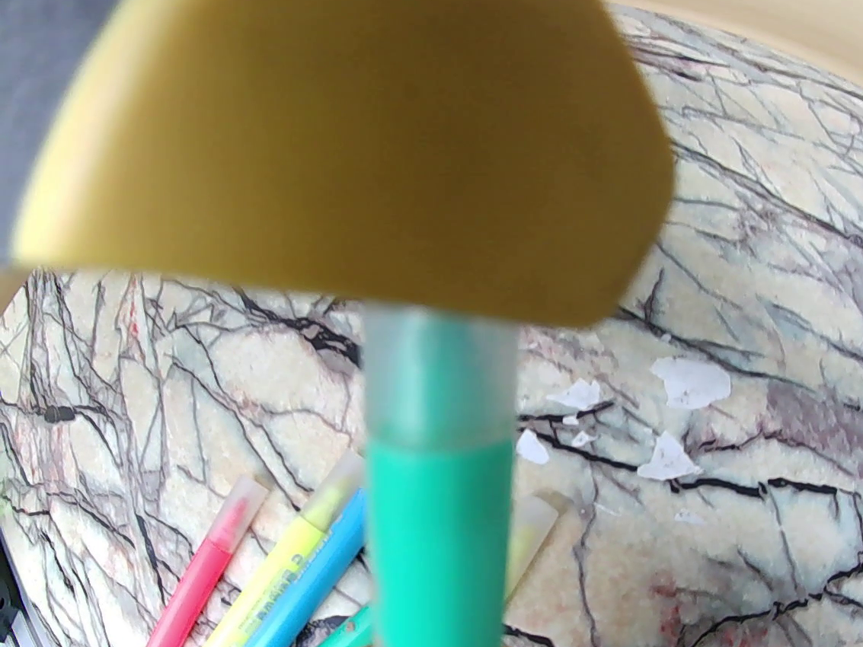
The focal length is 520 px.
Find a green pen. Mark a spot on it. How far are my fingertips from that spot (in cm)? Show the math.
Where the fingertips would meet: at (450, 624), depth ≈ 9.0 cm
Green pen: at (436, 556), depth ≈ 5.1 cm
Ahead = object depth − fingertip depth = 5.1 − 9.0 = -3.9 cm
Right of the fingertips ≈ -0.3 cm
Down from the fingertips ≈ -3.0 cm
Straight-line distance = √(ahead² + right² + down²) = √((-3.9)² + (-0.3)² + (-3.0)²) = 4.9 cm
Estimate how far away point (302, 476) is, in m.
0.222
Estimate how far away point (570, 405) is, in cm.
20.7
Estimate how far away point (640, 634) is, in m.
0.157
